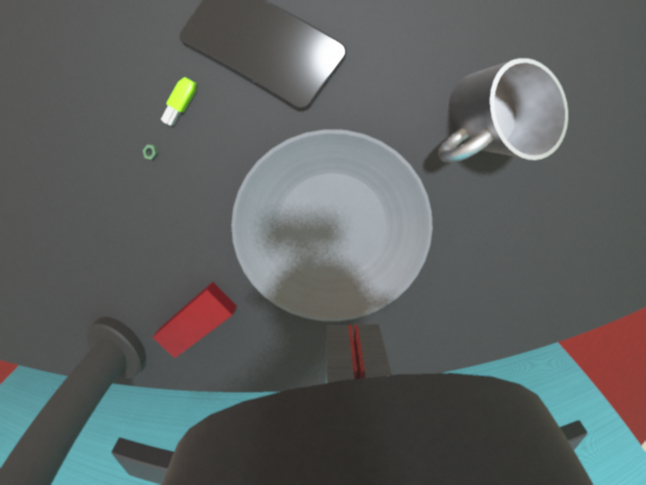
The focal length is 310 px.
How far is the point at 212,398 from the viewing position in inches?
28.32

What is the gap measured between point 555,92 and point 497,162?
9.6 centimetres

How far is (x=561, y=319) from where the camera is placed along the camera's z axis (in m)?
0.321

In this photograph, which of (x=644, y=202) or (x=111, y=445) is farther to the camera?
(x=111, y=445)

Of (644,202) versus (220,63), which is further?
(644,202)

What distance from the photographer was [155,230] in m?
0.284

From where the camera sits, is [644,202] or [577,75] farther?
[644,202]

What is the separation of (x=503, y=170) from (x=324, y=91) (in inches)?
7.23

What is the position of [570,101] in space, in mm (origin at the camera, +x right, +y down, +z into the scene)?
(260, -149, 229)

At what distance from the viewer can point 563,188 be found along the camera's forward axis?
26.2 cm

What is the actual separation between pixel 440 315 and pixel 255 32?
330mm

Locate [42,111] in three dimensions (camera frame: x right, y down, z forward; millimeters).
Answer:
(-328, -153, 234)

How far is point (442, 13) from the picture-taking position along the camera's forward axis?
0.691 feet

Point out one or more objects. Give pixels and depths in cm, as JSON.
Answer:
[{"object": "block", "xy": [195, 320], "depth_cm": 29.7}, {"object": "nut", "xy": [147, 154], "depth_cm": 25.4}, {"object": "plug", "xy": [178, 101], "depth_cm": 23.0}, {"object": "mug", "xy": [517, 109], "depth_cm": 23.1}, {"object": "plate", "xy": [332, 224], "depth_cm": 27.6}, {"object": "phone", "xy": [266, 47], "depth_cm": 21.9}]

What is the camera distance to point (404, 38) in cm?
22.1

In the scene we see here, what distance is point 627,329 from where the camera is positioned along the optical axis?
1258 millimetres

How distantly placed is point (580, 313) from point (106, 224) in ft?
1.998

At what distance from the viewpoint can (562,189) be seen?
0.263 meters
